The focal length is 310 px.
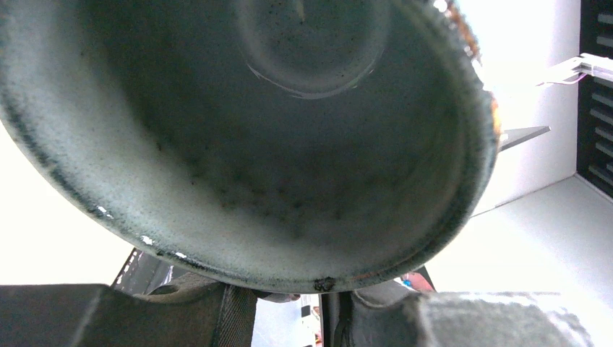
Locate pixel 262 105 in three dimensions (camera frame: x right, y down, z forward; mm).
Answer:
(-17, -25, 109)

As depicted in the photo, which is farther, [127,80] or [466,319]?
[127,80]

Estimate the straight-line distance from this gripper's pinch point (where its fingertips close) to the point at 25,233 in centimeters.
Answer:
32.7

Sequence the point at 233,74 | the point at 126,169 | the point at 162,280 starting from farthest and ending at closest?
1. the point at 162,280
2. the point at 233,74
3. the point at 126,169

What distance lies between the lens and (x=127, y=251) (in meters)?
0.417

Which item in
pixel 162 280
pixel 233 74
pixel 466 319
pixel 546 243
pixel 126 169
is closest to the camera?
pixel 466 319

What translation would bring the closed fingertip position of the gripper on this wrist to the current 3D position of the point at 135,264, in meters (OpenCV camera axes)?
(-0.231, 0.095, 0.271)

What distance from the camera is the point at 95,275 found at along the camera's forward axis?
0.362 m

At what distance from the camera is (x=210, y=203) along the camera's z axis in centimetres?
8.9

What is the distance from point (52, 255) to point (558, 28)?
265.7 centimetres

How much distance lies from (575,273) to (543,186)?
3.014 ft

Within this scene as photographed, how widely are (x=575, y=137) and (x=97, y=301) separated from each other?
3536 mm

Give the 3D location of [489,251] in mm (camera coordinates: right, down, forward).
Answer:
(1648, 695, 2843)

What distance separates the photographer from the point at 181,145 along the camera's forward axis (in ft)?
0.294

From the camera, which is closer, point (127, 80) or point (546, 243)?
point (127, 80)

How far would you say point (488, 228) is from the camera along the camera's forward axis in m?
3.022

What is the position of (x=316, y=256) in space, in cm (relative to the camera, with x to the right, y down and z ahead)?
(0.2, 2.1, 8.2)

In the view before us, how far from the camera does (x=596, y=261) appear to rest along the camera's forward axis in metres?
2.378

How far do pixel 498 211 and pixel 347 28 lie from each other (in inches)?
139.71

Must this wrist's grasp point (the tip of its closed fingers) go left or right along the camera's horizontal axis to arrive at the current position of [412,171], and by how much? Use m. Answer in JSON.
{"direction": "right", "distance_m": 0.034}

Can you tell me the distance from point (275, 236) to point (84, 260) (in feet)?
1.240

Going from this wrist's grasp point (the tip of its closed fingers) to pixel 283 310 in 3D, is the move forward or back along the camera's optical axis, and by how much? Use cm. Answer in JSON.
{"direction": "forward", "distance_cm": 63.1}

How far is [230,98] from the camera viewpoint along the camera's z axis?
4.04 inches

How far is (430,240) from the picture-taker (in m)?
0.063

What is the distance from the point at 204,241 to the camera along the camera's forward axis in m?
0.081

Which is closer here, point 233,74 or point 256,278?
point 256,278

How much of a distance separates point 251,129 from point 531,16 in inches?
96.86
